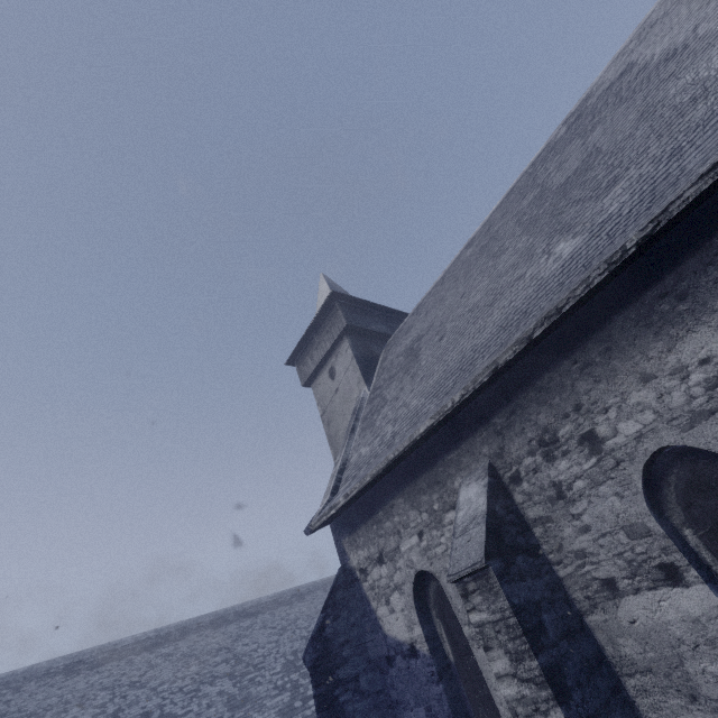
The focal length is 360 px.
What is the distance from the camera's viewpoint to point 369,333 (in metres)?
14.4

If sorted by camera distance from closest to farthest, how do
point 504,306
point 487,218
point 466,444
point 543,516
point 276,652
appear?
1. point 543,516
2. point 466,444
3. point 504,306
4. point 487,218
5. point 276,652

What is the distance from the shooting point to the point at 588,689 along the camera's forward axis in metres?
3.73

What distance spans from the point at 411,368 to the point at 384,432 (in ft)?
6.35

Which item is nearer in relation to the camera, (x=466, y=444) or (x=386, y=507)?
(x=466, y=444)

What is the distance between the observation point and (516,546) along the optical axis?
4.61 metres

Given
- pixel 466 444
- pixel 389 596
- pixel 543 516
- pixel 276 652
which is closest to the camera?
pixel 543 516

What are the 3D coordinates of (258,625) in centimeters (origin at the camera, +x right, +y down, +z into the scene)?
(-600, 1592, 2145)

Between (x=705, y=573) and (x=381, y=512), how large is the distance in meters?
4.91

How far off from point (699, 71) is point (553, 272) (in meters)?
3.32

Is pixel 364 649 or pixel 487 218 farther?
pixel 487 218

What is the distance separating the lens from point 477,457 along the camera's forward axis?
5793 mm

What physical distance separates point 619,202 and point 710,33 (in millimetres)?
3180

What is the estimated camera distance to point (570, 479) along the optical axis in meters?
4.67

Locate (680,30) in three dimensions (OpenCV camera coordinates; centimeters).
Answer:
(567, -578, 633)

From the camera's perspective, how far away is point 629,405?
4.26 m

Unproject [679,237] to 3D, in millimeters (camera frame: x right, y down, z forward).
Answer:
(3635, -1381, 4074)

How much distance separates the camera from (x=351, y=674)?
271 inches

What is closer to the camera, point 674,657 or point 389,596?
point 674,657

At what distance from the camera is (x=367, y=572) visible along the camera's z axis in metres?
7.54

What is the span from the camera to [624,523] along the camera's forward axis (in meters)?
4.17

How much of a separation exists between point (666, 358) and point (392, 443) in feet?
15.7

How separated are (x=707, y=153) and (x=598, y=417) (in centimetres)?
315
